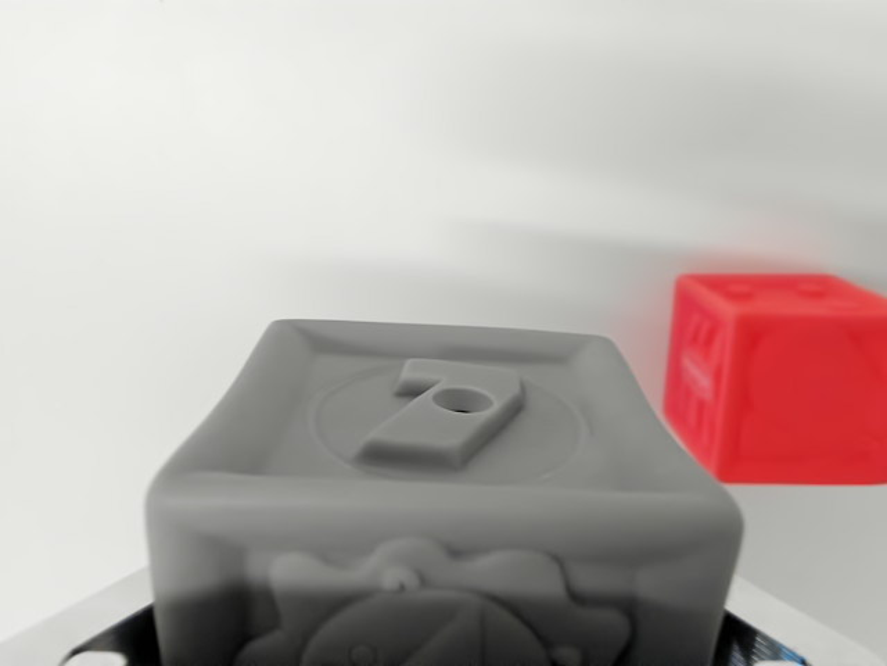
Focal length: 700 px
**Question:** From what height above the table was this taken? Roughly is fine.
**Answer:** About 240 mm

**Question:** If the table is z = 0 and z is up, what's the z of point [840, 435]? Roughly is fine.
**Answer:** About 51 mm

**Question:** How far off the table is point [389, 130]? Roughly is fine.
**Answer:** About 0 mm

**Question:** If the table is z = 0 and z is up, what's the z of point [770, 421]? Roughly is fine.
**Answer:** About 51 mm

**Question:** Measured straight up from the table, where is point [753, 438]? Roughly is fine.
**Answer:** About 51 mm

